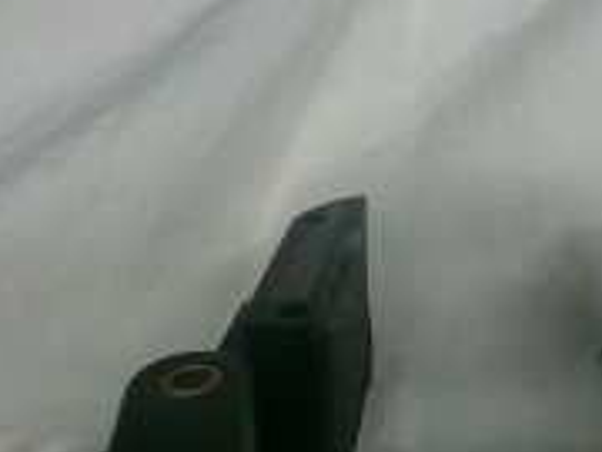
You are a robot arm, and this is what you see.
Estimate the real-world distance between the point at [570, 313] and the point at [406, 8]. 74 mm
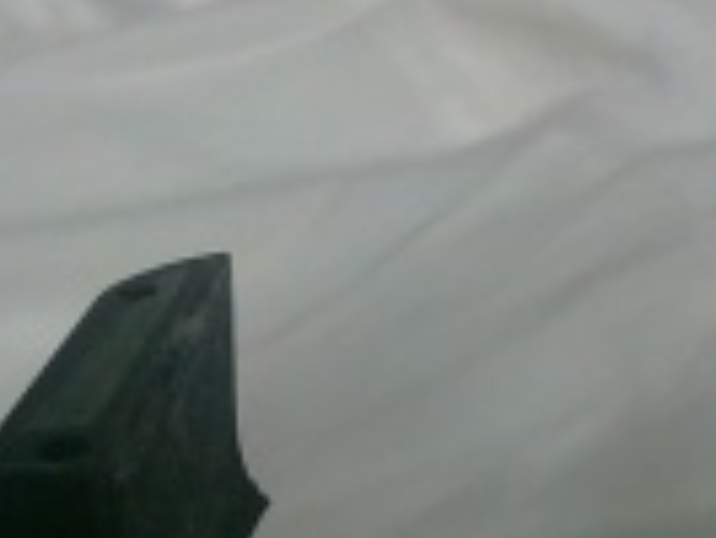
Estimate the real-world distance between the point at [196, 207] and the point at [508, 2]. 71 mm
